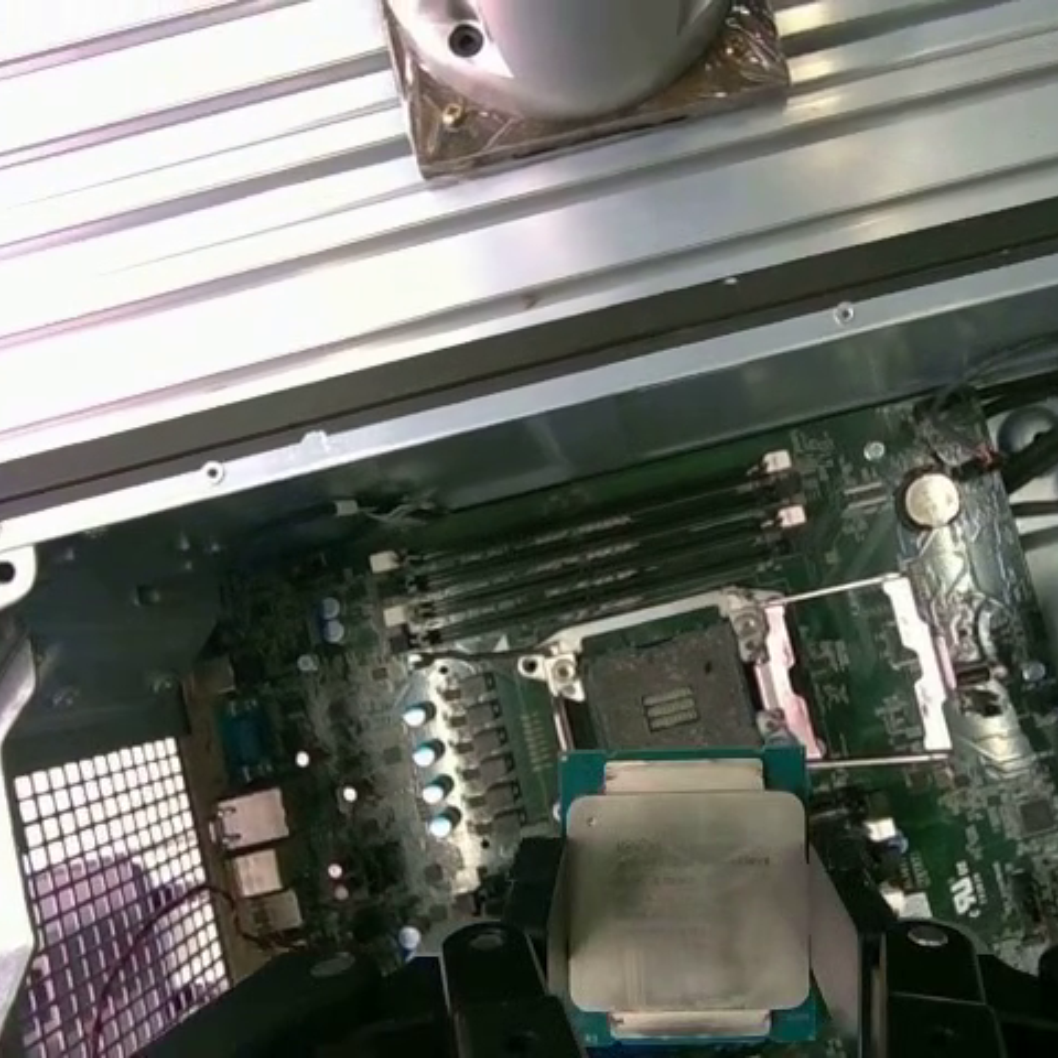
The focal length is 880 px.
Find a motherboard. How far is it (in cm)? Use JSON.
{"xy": [814, 585], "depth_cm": 32.8}
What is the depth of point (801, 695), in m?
0.318
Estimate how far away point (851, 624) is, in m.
0.327
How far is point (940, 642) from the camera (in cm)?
32.5
